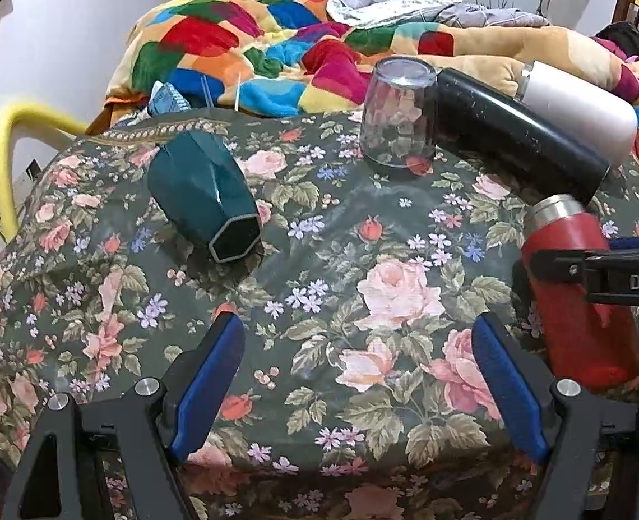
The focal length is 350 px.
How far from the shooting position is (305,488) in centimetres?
26.6

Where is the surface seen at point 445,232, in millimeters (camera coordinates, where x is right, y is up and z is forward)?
(98, 20, 255)

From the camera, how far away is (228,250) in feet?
0.785

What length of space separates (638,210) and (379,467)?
1.163 feet

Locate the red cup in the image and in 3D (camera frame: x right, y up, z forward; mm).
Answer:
[576, 291], at (141, -22, 152)

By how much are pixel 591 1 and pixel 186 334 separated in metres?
2.274

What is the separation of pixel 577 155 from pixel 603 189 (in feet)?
0.323

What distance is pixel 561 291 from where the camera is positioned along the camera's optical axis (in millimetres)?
161

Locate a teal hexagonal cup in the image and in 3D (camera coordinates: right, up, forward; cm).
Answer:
(206, 202), at (-7.6, 3.7, 22.1)

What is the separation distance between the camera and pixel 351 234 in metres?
0.262

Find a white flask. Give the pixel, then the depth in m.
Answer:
(576, 112), 0.244 m

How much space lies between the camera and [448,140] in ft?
1.043

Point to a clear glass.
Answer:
(399, 118)

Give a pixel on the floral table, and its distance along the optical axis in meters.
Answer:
[335,258], 0.251 meters

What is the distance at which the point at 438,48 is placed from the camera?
0.638 metres

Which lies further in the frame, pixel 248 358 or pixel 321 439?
pixel 248 358

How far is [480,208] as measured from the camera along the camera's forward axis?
265mm

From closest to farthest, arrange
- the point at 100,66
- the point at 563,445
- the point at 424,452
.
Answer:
the point at 563,445
the point at 424,452
the point at 100,66

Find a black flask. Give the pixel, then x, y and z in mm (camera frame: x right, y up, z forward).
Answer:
(514, 134), at (167, 106, 249)

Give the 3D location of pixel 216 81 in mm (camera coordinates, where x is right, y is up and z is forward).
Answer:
(-198, 321, 556)

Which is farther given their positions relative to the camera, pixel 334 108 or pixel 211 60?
pixel 211 60

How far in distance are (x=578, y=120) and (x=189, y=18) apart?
2.610ft

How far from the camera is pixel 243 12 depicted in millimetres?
720
